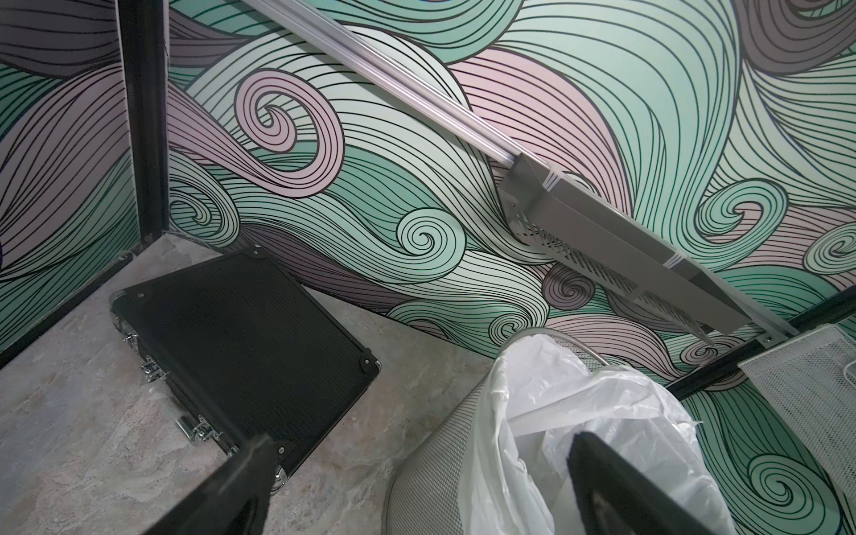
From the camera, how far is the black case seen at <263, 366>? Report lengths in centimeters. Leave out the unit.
39.1
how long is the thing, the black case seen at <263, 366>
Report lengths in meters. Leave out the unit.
0.298
